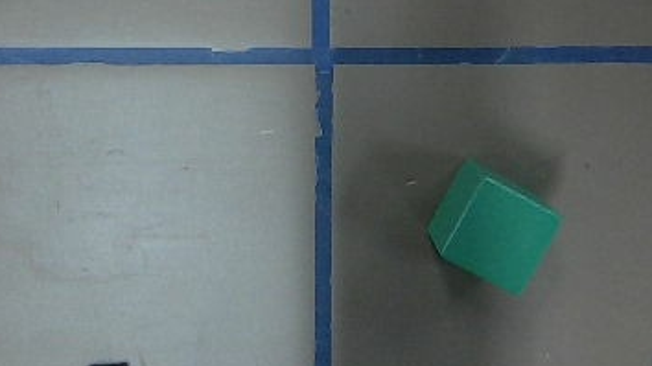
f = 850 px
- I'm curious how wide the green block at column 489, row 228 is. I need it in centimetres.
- 5.9 centimetres
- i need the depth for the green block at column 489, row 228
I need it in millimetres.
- 448 millimetres
